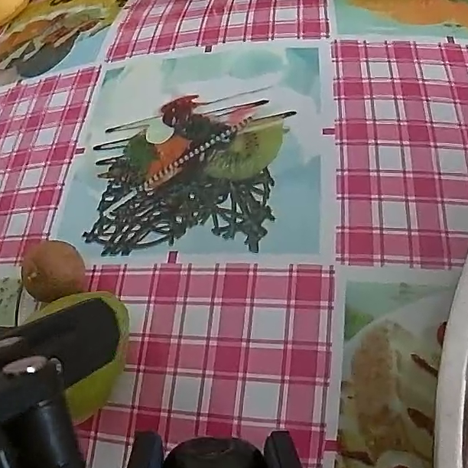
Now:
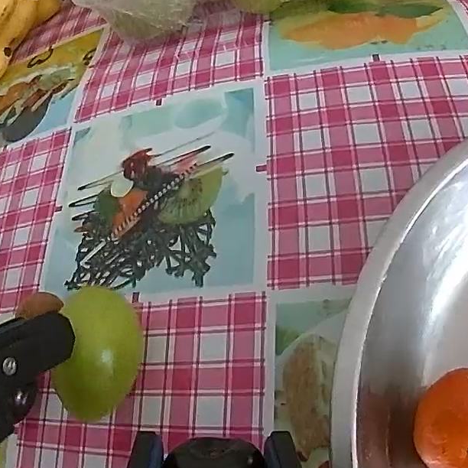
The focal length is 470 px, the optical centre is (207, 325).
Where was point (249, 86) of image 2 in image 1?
[314, 45]
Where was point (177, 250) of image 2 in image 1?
[226, 209]
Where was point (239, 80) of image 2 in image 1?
[302, 38]
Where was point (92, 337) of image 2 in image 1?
moved
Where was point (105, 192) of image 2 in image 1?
[139, 137]
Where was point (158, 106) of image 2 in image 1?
[208, 52]
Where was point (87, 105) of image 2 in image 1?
[121, 45]
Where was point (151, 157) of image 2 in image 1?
[198, 105]
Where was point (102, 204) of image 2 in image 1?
[135, 150]
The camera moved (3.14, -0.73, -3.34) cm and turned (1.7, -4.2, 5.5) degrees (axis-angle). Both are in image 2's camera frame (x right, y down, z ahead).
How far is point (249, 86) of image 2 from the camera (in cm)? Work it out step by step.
Match in image 1: (314, 45)
Lens distortion: too large to triangulate
Depth ~ 23.4 cm
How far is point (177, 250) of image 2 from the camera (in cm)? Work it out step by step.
Match in image 1: (226, 209)
Lens distortion: small
Corrected for the turn = (226, 209) rotated by (-1.7, 4.2, -5.5) degrees = (250, 220)
Shift in x = 250 - 177 = 73 px
Pixels from centre = 250 - 207 = 43 px
Depth = (focal length * move right - pixels from centre * move ahead) / shift = (470 * 3.14 - 43 * (-3.34)) / 73 = (1475.8 - (-143.62)) / 73 = 1619.42 / 73 = 22.2 cm
